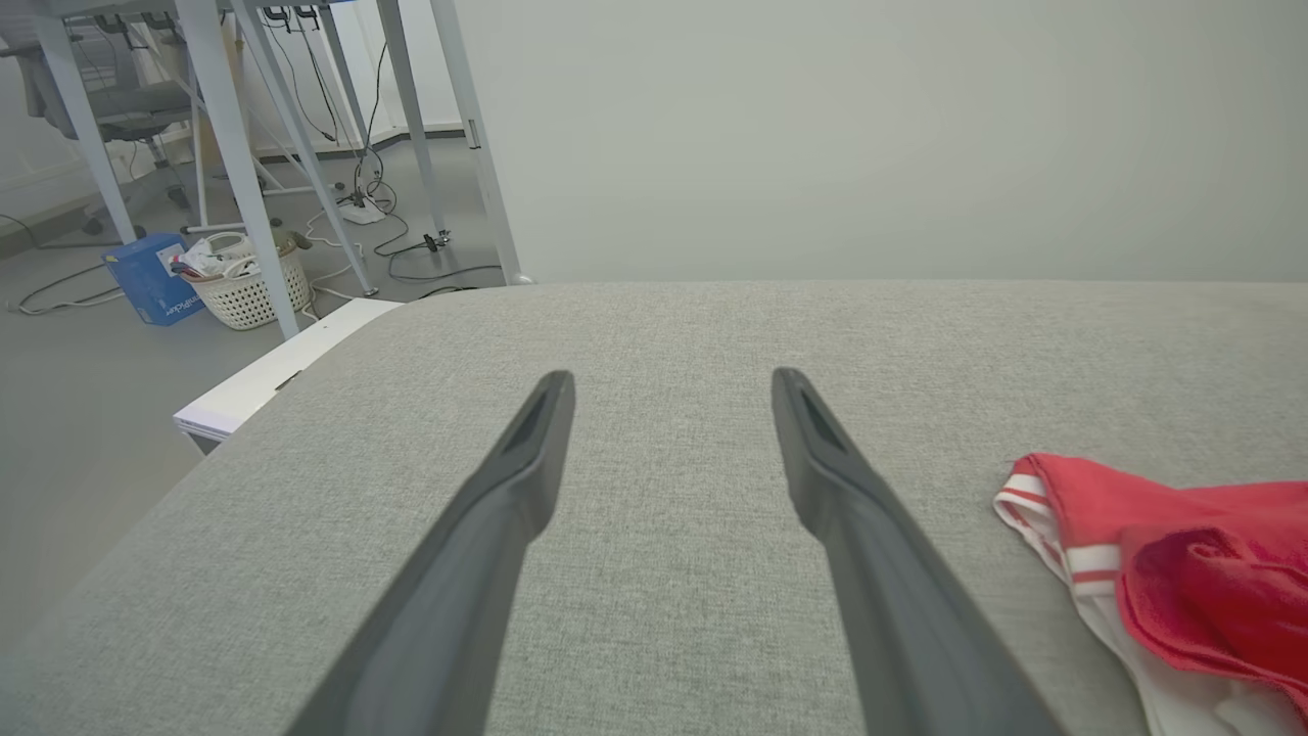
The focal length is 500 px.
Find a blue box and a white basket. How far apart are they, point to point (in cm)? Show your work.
Blue box: at (153, 291), depth ≈ 125.3 cm
White basket: at (246, 291), depth ≈ 117.2 cm
Offset in the image plane ≈ 33.4 cm
Depth offset = 125.3 - 117.2 = 8.1 cm
Distance = √(offset in the image plane² + depth offset²) = √(33.4² + 8.1²) = 34.4 cm
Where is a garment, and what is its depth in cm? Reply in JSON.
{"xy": [1176, 552], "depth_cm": 15.8}
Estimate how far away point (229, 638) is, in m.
0.196
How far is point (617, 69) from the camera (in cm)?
54.9
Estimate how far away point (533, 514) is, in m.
0.079
